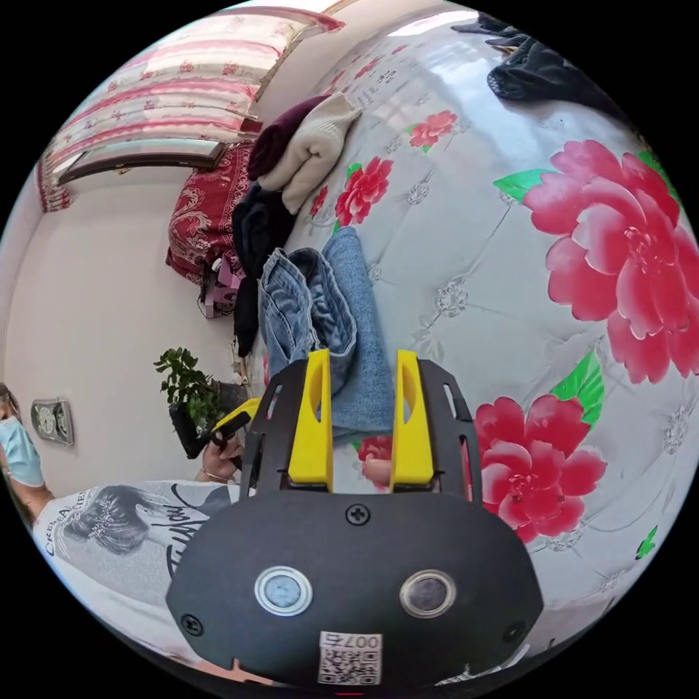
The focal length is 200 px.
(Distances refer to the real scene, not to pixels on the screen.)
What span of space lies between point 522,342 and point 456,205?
14.8 centimetres

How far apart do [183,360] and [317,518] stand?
100.1 centimetres

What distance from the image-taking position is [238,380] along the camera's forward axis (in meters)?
1.23

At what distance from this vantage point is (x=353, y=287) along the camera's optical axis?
260 millimetres

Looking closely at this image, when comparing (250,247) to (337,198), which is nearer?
(337,198)

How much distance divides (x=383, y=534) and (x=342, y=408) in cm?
20.5

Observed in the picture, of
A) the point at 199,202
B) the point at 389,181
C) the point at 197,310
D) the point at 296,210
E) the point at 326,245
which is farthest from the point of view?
the point at 197,310

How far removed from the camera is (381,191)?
0.24 m

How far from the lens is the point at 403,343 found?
219 mm

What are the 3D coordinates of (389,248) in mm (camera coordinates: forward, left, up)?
(234, -52, 137)

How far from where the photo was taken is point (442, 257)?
176 millimetres

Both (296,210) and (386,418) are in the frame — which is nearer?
(386,418)

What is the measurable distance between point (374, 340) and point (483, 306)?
119 millimetres

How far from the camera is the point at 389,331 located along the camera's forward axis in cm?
23.5

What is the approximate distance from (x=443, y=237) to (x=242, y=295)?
94.3 centimetres

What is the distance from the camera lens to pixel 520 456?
4.47 inches

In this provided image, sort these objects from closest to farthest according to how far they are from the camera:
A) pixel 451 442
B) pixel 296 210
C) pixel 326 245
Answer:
pixel 451 442 < pixel 326 245 < pixel 296 210

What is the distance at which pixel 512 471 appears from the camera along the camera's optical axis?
11.6 cm

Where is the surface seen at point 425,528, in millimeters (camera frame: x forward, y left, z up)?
(39, -20, -43)

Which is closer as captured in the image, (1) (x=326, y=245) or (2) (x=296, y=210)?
(1) (x=326, y=245)

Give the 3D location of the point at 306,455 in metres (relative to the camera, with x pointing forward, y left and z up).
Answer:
(0.066, 0.014, -0.034)

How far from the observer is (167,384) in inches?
32.00

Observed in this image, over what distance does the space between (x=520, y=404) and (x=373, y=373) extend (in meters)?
0.15
